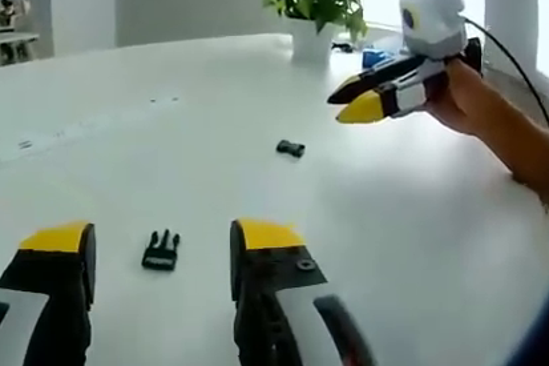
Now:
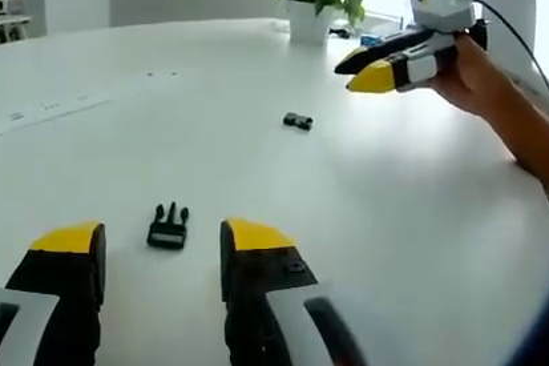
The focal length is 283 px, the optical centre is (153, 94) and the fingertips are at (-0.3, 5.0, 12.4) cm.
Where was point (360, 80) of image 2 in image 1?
[351, 111]
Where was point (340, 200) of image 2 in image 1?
[336, 220]
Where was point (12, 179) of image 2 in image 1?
[21, 205]
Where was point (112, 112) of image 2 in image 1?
[115, 139]
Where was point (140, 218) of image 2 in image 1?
[136, 244]
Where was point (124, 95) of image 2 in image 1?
[127, 121]
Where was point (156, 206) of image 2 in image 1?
[152, 233]
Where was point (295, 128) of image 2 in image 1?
[288, 155]
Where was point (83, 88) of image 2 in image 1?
[88, 114]
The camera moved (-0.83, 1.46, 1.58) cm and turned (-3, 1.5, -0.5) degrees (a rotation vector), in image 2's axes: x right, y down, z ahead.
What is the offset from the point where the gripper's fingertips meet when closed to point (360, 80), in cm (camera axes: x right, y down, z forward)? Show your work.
Same point in image 1: (351, 111)
Lens distortion: too large to triangulate
Depth ≈ 21.5 cm
Right of the camera ≈ 19.6 cm
Down from the camera ≈ -1.3 cm
Offset = (right, down, depth) − fingertips = (19.6, -1.3, 21.5) − (-0.3, 5.0, 12.4) = (19.9, -6.3, 9.1) cm
Between the fingers? no
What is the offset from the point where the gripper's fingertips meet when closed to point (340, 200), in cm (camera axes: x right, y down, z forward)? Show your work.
Same point in image 1: (336, 220)
Lens distortion: too large to triangulate
Depth ≈ 15.3 cm
Right of the camera ≈ 12.9 cm
Down from the camera ≈ 7.2 cm
Offset = (right, down, depth) − fingertips = (12.9, 7.2, 15.3) − (-0.3, 5.0, 12.4) = (13.2, 2.2, 2.9) cm
Between the fingers? no
